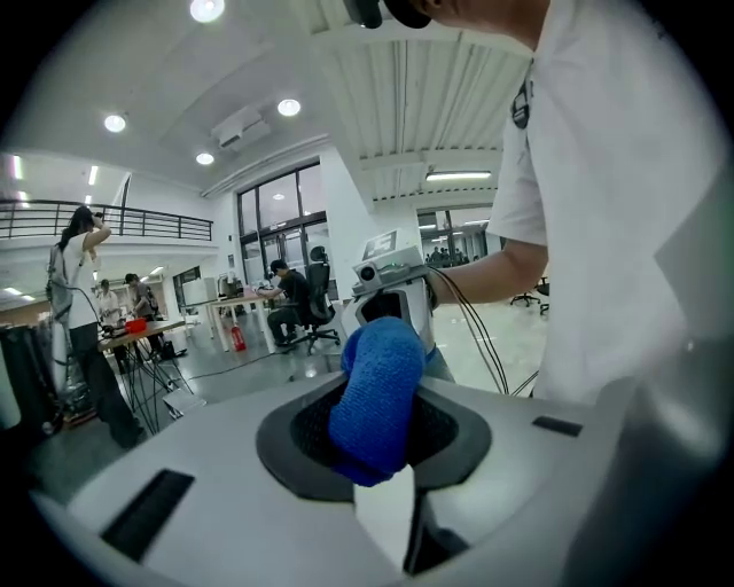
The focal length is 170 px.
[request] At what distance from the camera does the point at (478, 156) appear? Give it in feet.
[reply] 7 feet
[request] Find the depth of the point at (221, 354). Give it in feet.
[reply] 6 feet
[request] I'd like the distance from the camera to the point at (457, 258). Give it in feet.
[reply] 15 feet
